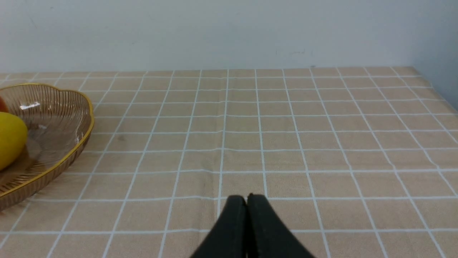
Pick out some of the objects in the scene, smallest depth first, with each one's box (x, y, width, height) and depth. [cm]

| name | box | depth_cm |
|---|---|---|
| yellow fruit | [0, 112, 28, 58] | 34.4 |
| brown basket | [0, 83, 94, 128] | 42.6 |

